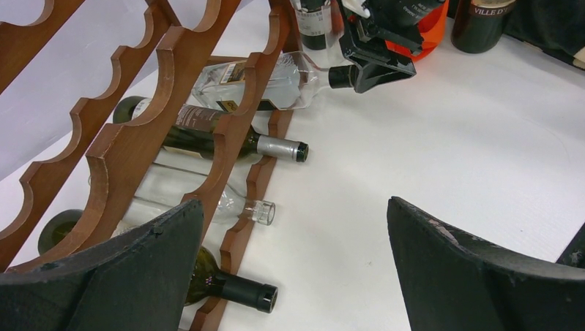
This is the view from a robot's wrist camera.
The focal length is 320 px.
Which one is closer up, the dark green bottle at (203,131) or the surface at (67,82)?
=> dark green bottle at (203,131)
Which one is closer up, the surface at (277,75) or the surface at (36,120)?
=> surface at (277,75)
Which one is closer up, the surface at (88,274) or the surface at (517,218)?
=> surface at (88,274)
